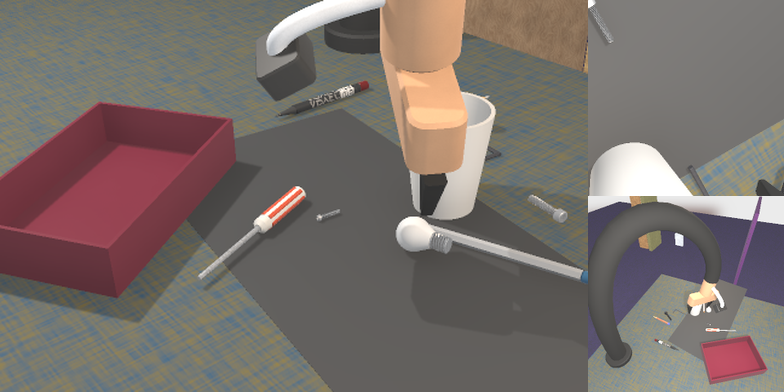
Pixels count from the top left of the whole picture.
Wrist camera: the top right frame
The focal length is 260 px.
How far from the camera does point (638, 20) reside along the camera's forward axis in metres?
0.120

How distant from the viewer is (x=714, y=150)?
17.3cm

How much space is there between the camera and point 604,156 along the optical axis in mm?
137

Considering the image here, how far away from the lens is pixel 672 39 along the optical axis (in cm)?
13.0
